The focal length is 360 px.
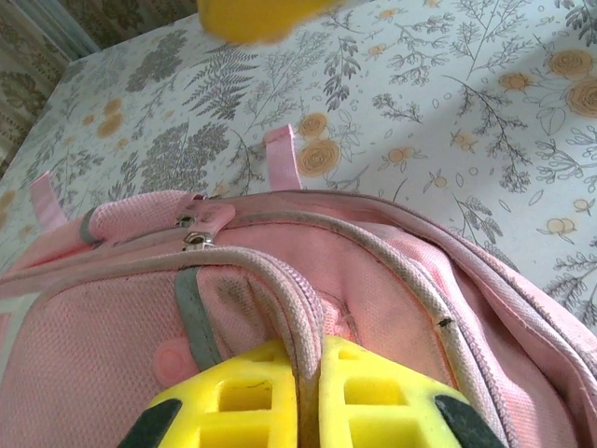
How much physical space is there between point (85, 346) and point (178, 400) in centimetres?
8.7

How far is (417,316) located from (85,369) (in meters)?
0.12

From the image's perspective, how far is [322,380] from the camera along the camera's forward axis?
0.231 ft

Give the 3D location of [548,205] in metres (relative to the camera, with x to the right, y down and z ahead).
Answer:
(0.151, -0.011, 0.219)

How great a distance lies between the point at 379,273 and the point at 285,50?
35.9 cm

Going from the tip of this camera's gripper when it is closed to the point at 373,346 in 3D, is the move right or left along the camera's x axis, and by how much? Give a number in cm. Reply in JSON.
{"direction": "right", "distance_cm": 2.1}

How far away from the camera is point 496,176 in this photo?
0.790ft

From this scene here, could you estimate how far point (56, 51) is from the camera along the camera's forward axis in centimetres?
62.9

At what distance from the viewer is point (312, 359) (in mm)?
77

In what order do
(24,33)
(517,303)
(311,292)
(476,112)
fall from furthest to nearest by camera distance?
(24,33) > (476,112) > (517,303) > (311,292)

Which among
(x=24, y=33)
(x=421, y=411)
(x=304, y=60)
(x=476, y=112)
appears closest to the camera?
(x=421, y=411)

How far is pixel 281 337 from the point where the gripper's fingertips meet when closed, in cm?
1.0

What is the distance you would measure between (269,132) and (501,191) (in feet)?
0.66

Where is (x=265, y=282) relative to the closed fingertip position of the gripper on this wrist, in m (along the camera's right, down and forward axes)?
(-0.012, -0.019, 0.005)

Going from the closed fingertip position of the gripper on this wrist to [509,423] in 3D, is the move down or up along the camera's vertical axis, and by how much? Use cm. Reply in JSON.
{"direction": "down", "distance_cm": 2.1}

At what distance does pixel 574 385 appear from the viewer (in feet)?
0.35

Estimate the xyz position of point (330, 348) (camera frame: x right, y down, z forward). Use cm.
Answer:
(0.7, 2.9, 8.4)

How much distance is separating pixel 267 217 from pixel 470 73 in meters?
0.24

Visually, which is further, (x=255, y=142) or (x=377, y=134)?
(x=255, y=142)

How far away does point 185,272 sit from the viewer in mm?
117

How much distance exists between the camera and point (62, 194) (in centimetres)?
41.2

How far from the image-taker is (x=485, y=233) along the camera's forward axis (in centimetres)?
22.4

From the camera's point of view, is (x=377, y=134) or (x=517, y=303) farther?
(x=377, y=134)

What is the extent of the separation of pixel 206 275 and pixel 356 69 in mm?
299

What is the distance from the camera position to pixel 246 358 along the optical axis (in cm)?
8.0

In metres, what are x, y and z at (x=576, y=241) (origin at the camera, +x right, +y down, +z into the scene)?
(0.156, 0.009, 0.204)

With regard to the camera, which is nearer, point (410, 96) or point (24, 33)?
point (410, 96)
